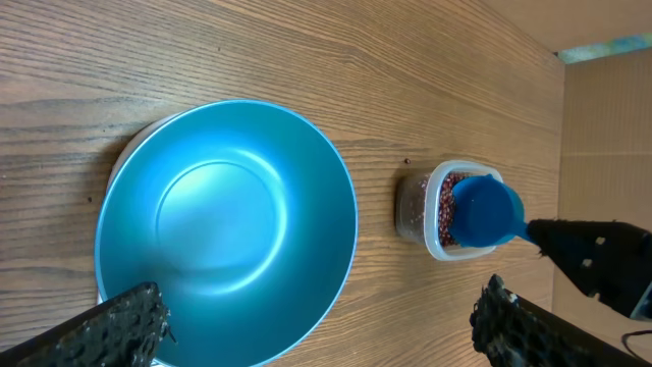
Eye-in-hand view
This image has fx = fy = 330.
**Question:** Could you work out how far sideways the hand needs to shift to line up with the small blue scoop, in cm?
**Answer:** 18.9 centimetres right.

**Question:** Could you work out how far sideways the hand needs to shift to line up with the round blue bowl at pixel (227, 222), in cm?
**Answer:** 7.8 centimetres left.

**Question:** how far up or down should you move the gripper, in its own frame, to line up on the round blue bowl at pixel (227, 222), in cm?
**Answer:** 7.1 centimetres down.

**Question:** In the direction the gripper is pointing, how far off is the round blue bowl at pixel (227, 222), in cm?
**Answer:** 15.2 centimetres.

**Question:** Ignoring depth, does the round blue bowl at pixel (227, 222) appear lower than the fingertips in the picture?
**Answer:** No.

